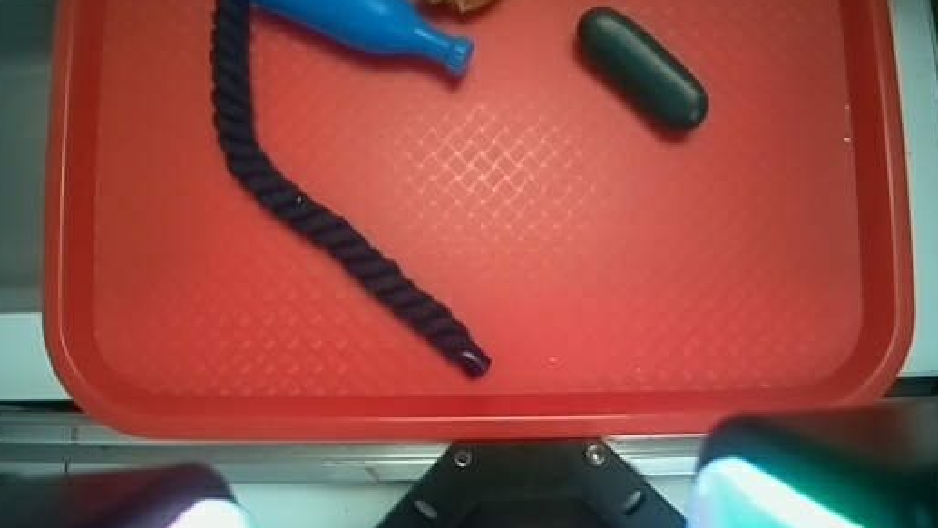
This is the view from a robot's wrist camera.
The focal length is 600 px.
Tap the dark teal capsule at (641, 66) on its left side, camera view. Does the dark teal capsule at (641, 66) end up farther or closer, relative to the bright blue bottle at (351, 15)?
farther
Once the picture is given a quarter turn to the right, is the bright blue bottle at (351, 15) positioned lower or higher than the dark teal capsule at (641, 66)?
higher
